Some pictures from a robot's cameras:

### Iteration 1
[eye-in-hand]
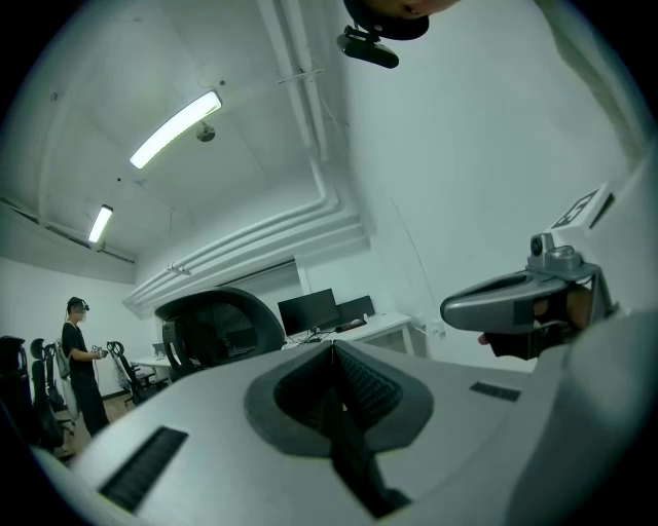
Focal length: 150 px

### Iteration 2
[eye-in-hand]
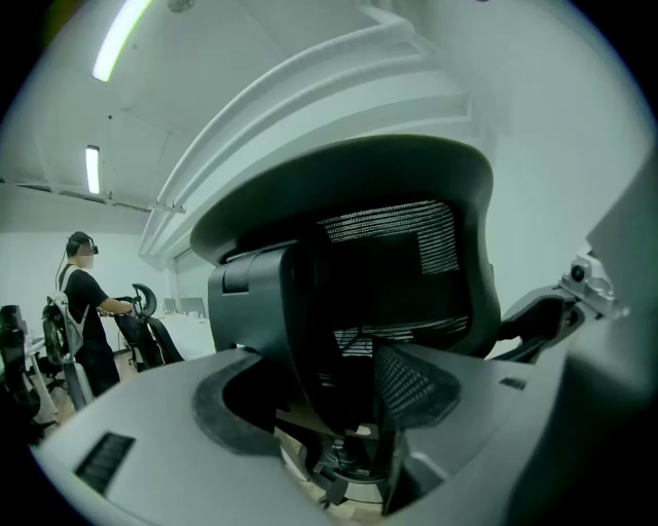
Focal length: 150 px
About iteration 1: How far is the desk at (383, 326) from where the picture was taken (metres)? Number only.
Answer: 1.21
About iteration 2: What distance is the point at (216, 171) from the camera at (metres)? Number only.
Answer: 1.06
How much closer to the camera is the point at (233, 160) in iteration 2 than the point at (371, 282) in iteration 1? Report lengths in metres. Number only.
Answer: 0.86
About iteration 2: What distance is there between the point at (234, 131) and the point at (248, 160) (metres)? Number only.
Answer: 0.30
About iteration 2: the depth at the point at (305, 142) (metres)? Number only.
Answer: 0.90
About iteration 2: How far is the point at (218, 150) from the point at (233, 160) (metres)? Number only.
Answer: 0.17
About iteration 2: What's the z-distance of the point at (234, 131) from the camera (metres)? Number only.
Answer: 0.71
